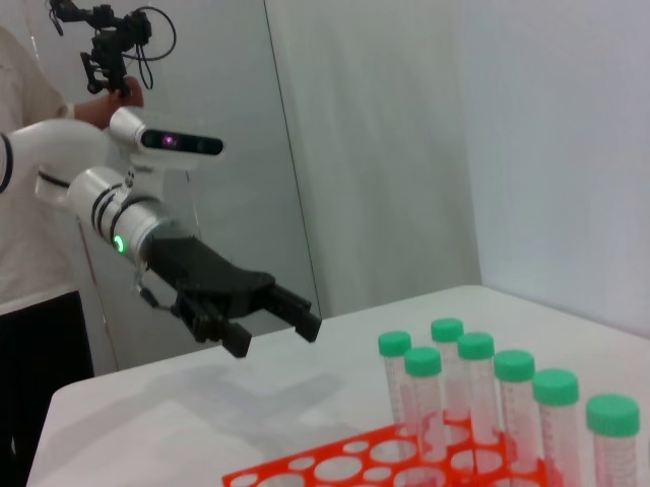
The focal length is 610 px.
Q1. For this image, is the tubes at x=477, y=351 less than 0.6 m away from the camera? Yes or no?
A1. Yes

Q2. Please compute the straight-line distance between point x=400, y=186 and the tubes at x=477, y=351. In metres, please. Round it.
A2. ~1.1 m

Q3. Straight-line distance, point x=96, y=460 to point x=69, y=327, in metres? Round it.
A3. 0.7 m

